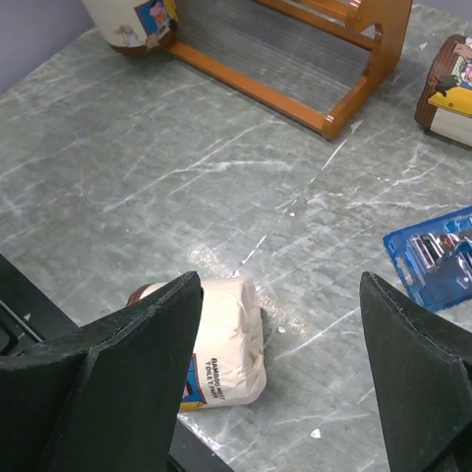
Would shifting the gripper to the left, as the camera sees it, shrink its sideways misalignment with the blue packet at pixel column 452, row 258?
No.

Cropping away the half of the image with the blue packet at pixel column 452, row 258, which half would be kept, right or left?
Left.

